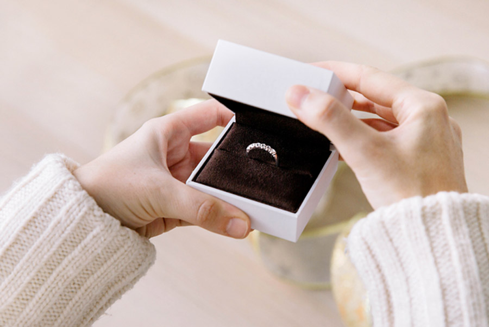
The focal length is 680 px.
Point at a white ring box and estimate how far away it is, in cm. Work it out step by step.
Position in the image: (268, 100)
Opposite edges: (255, 50), (286, 239)
Apparent span = sqrt((286 - 255)^2 + (239 - 50)^2) = 192 px
True span ≈ 9.6 cm
Depth = focal length * true span / apparent span = 680 * 9.6 / 192 = 34.0 cm
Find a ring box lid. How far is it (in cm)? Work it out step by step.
Position in the image: (264, 79)
Opposite edges: (207, 71), (349, 93)
Apparent span = sqrt((349 - 207)^2 + (93 - 71)^2) = 144 px
True span ≈ 7.0 cm
Depth = focal length * true span / apparent span = 680 * 7.0 / 144 = 33.1 cm
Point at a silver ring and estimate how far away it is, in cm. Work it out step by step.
Position in the image: (263, 148)
Opposite edges: (249, 145), (277, 156)
Apparent span = sqrt((277 - 249)^2 + (156 - 145)^2) = 30 px
True span ≈ 1.7 cm
Depth = focal length * true span / apparent span = 680 * 1.7 / 30 = 38.5 cm
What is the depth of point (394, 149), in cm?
31.0
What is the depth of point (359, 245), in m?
0.31
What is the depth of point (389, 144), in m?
0.31
